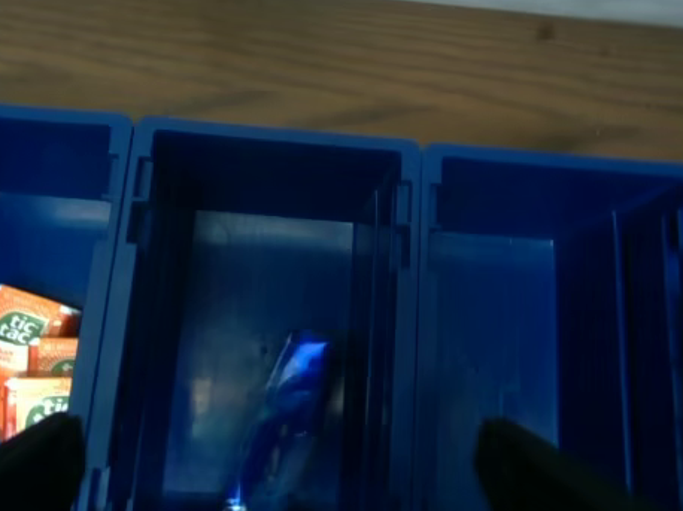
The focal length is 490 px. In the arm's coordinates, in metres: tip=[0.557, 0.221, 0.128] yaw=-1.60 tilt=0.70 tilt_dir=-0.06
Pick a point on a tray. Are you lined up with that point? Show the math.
Tray: pixel (131, 161)
Where the gripper would land if it went straight down: (280, 392)
Gap right in the picture ≈ -0.052 m
Gap up in the picture ≈ 0.078 m
Picture right, in the arm's axes = (cos(yaw), sin(yaw)) = (cos(-1.60), sin(-1.60)) = (-0.029, -1.000)
Picture up, in the arm's axes = (-sin(yaw), cos(yaw)) = (1.000, -0.029)
Move = gap right · picture right + gap up · picture up = -0.052 · (-0.029, -1.000) + 0.078 · (1.000, -0.029) = (0.080, 0.050) m
New position = tip + move = (0.557, 0.221) + (0.080, 0.050) = (0.637, 0.271) m
Distance to move = √(0.080² + 0.050²) = 0.094 m
Lined up (within 0.02 m)? 0.094 ≥ 0.02, so no
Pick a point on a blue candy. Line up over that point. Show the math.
Blue candy: pixel (285, 405)
Where the gripper would land if it went straight down: (280, 392)
Gap right in the picture ≈ 0.002 m
Gap up in the picture ≈ -0.005 m
Picture right, in the arm's axes = (cos(yaw), sin(yaw)) = (cos(-1.60), sin(-1.60)) = (-0.029, -1.000)
Picture up, in the arm's axes = (-sin(yaw), cos(yaw)) = (1.000, -0.029)
Move = gap right · picture right + gap up · picture up = 0.002 · (-0.029, -1.000) + (-0.005) · (1.000, -0.029) = (-0.005, -0.002) m
New position = tip + move = (0.557, 0.221) + (-0.005, -0.002) = (0.552, 0.219) m
Distance to move = √((-0.005)² + (-0.002)²) = 0.005 m
Lined up before moving (within 0.02 m)? 0.005 < 0.02, so yes
